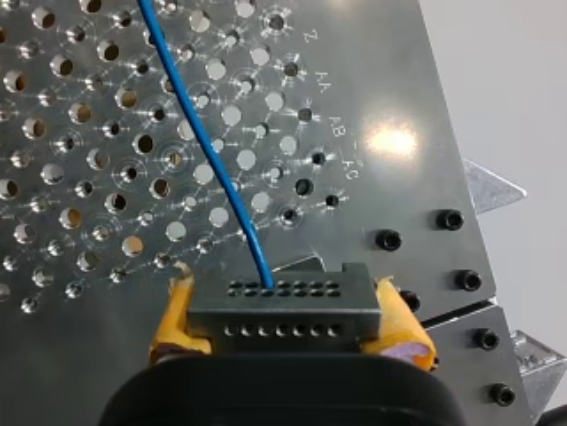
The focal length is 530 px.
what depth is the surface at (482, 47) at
It's about 25.6 centimetres away.
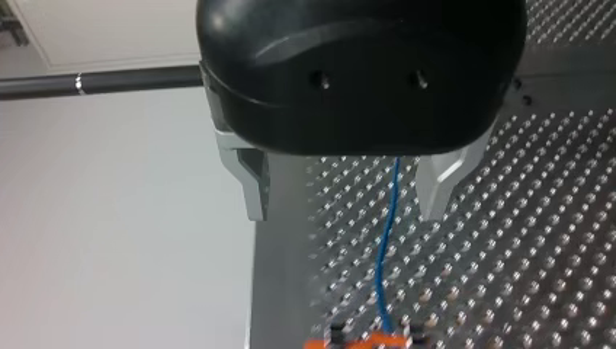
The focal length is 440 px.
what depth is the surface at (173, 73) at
It's about 59.7 centimetres away.
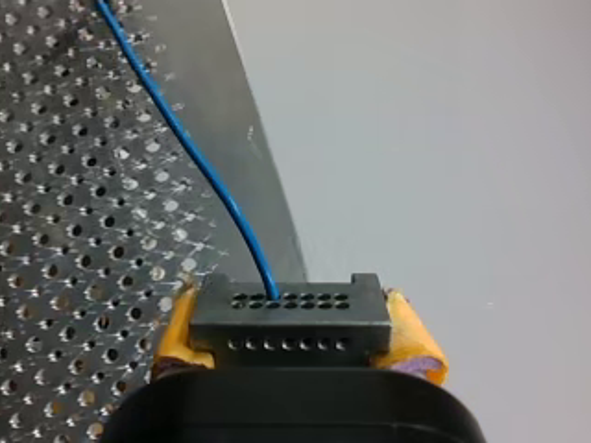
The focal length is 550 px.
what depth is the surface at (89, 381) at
It's about 32.8 centimetres away.
